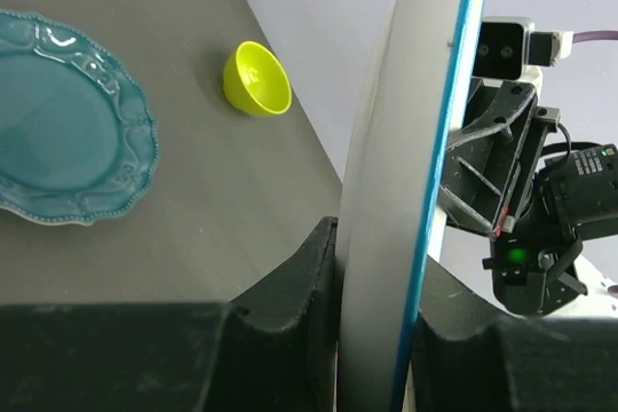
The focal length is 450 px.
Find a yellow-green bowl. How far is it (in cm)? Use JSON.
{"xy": [269, 90], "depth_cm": 67.9}
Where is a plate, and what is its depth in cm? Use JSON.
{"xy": [73, 144], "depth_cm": 41.9}
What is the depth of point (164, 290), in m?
0.456
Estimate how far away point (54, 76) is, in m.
0.424
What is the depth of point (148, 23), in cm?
56.0
